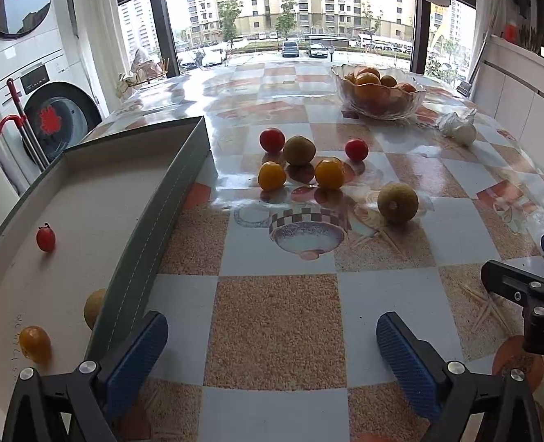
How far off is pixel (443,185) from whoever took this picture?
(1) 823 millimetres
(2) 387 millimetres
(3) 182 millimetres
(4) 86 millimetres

3

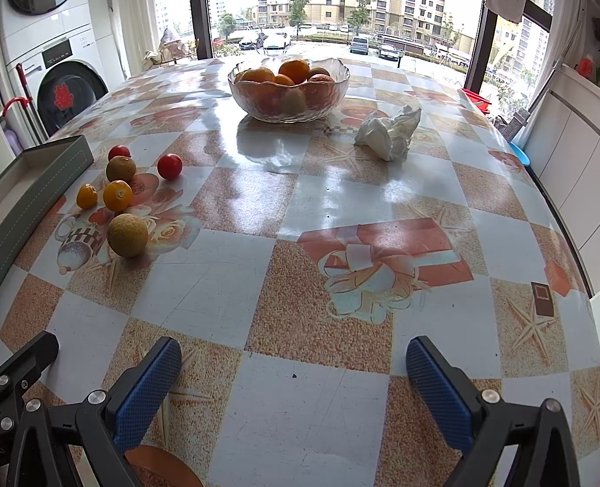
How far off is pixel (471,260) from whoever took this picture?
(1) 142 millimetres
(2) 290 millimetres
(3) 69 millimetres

1

